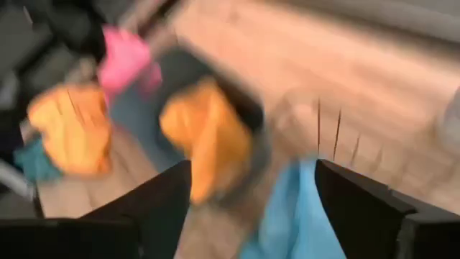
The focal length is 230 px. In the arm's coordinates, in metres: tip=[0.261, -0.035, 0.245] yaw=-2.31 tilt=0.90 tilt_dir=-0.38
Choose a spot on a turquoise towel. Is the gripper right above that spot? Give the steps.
Turquoise towel: pixel (287, 215)
Spot straight below the gripper: (317, 219)
Error right in the picture ≈ -0.027 m
Error up in the picture ≈ 0.000 m
Picture right, in the arm's axes = (cos(yaw), sin(yaw)) = (cos(-2.31), sin(-2.31)) = (-0.674, -0.739)
Picture up, in the arm's axes = (-sin(yaw), cos(yaw)) = (0.739, -0.674)
Move = error right * picture right + error up * picture up = -0.027 * (-0.674, -0.739) + 0.000 * (0.739, -0.674) = (0.018, 0.020) m
New position = tip + move = (0.261, -0.035) + (0.018, 0.020) = (0.279, -0.015) m
Length of the move = sqrt(0.018^2 + 0.020^2) = 0.027 m
Lined up (within 0.02 m)? 0.027 >= 0.02, so no
